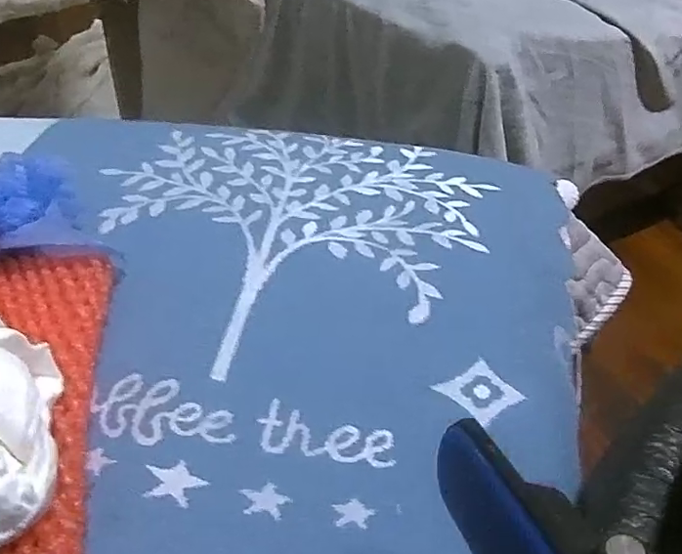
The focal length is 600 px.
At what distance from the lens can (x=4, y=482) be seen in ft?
0.423

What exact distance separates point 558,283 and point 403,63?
0.616 metres

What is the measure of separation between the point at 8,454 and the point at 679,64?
3.800ft

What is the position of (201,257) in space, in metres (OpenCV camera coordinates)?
(-0.063, -0.009, 0.266)

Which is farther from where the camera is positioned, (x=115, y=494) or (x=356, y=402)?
(x=356, y=402)

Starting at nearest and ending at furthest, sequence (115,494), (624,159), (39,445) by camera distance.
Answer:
(39,445) < (115,494) < (624,159)

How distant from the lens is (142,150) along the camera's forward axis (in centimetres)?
33.1

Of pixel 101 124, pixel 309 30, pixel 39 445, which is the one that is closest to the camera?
pixel 39 445

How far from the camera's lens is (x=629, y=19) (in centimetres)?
85.8

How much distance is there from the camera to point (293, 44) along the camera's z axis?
1107mm

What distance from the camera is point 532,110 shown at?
767mm

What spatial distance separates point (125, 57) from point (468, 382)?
620 mm

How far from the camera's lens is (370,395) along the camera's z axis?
0.212 m

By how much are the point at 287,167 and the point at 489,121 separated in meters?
0.456

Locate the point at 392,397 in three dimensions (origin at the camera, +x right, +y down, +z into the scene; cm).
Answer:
(1.9, 4.2, 21.2)

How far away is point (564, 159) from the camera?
860mm

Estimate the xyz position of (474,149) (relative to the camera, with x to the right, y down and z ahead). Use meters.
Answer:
(0.172, -0.155, 0.732)

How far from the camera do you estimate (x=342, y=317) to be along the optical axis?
24.3 centimetres

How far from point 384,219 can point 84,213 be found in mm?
153

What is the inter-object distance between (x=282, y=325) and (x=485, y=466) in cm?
14.5

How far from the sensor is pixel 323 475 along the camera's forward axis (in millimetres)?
186

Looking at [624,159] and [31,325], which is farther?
[624,159]

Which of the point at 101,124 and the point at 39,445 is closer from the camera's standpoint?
the point at 39,445
